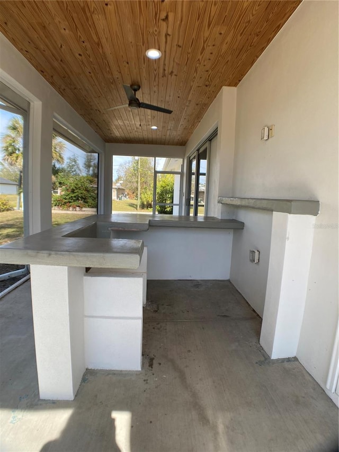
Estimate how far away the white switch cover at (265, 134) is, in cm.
238.1
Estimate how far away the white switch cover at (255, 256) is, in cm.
257.2
